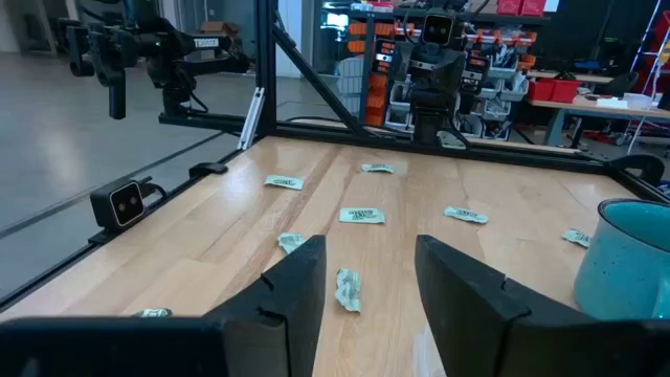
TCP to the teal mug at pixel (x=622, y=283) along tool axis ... 5.4 in
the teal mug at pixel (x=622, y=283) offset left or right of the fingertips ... right by 8.9 in
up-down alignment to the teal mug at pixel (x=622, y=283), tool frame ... down by 4.5 in
